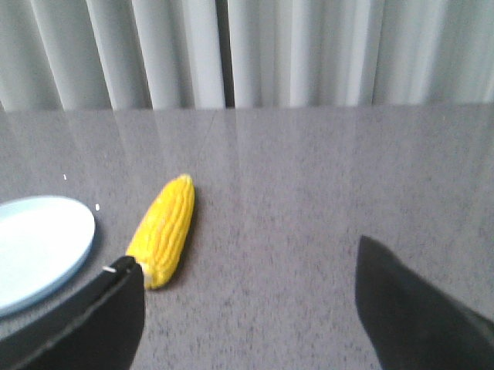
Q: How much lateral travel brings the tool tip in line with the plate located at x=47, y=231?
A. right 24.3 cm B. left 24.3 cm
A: B. left 24.3 cm
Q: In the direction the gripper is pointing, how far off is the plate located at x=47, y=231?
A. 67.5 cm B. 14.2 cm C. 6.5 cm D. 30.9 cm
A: D. 30.9 cm
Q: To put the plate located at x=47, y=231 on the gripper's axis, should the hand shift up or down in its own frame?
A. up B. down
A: B. down
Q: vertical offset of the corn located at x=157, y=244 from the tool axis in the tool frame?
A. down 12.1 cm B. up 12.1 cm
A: A. down 12.1 cm
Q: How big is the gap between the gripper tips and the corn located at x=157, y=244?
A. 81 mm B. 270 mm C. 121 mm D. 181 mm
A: B. 270 mm
